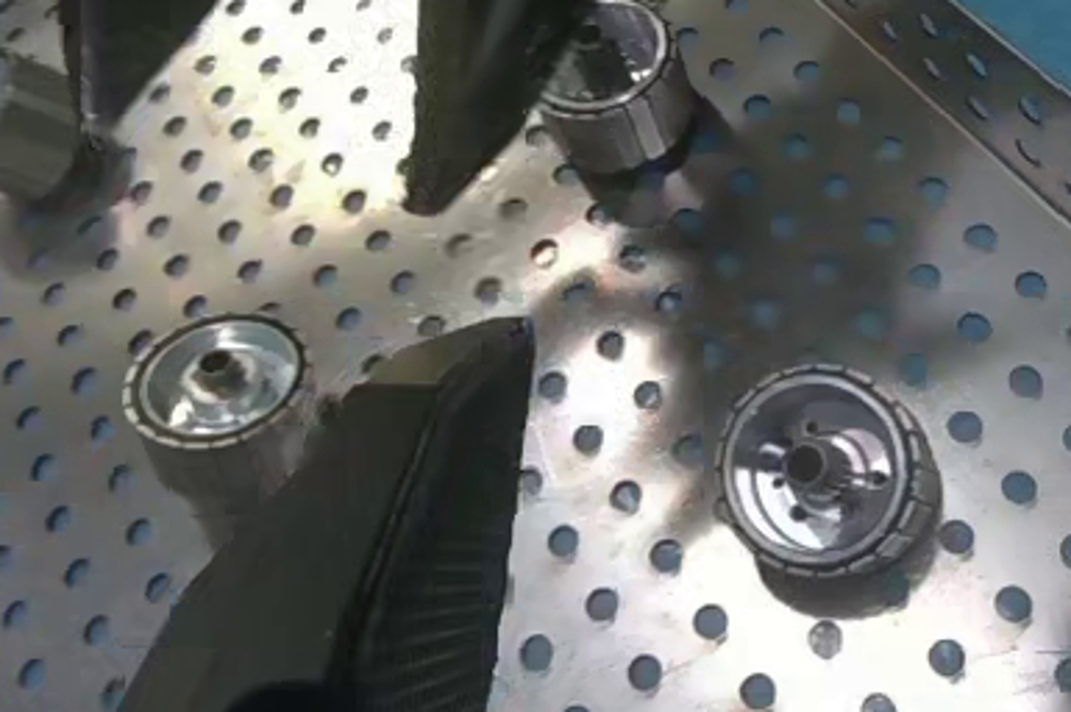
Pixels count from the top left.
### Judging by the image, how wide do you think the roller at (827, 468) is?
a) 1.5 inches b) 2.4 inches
a

